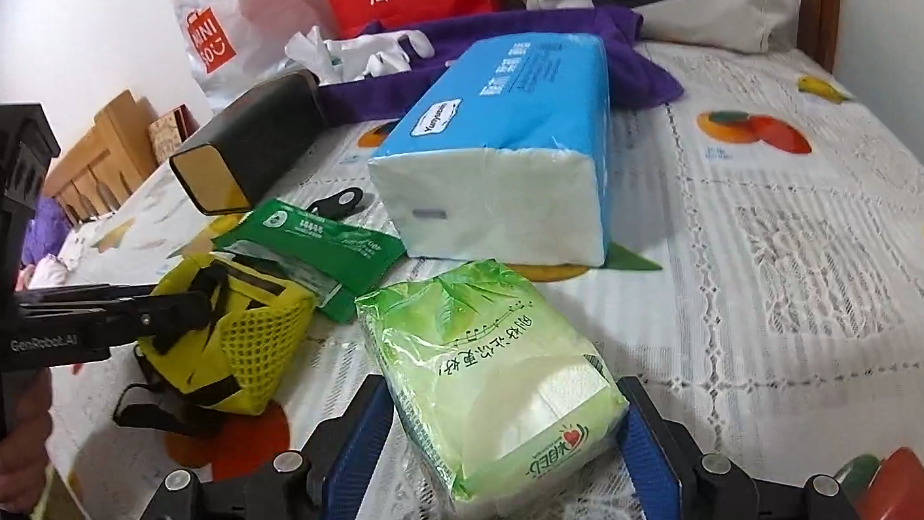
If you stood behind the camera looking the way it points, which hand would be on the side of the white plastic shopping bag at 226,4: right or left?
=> left
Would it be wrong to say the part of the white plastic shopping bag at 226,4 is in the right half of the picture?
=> yes
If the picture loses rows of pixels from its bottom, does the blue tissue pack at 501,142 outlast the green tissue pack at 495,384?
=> yes
